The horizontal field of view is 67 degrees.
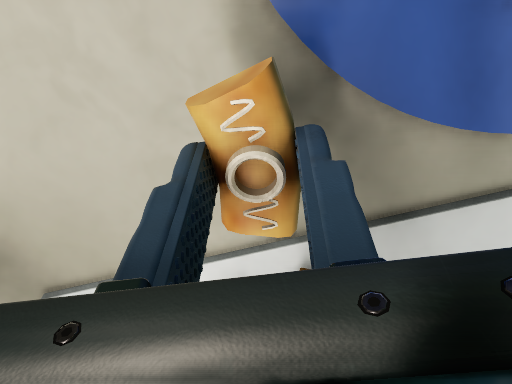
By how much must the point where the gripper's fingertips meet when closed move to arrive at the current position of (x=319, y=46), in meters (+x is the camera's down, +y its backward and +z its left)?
(-0.055, -0.030, -0.031)

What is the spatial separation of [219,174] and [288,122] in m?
0.033

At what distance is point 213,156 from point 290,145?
0.029 m

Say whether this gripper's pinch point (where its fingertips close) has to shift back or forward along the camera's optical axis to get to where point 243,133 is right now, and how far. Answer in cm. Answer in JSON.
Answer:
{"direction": "back", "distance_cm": 1.8}

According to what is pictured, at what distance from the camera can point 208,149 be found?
14.6cm

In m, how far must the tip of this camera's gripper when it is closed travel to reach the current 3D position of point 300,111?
0.071

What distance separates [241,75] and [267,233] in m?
0.064

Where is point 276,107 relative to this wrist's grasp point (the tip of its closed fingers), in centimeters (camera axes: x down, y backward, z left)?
(-1.5, 2.1, -0.7)

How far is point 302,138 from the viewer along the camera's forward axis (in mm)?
135

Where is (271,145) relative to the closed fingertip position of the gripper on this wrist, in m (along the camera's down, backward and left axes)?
(-0.002, 0.016, -0.006)

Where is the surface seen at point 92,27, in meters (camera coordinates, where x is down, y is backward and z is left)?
(-0.082, -0.190, 0.081)

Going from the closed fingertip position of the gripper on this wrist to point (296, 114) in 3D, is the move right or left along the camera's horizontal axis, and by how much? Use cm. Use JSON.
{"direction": "right", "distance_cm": 2.3}

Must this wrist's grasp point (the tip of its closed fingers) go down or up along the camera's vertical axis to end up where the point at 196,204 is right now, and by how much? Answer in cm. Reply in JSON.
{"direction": "down", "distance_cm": 1.8}

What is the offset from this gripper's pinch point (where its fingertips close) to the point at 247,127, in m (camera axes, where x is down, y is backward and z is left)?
(-0.008, 0.020, 0.003)

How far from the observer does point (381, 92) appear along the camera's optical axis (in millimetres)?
194

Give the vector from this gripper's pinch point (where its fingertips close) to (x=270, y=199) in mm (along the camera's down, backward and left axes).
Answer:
(17, 8, -6)

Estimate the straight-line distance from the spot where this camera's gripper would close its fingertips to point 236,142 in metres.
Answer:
0.018

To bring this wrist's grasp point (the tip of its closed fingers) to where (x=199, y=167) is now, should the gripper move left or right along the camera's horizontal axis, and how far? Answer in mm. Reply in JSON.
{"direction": "left", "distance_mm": 19}

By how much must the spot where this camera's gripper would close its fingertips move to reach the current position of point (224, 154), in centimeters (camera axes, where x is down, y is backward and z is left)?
(0.1, 1.3, 1.1)

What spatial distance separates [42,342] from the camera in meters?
0.064
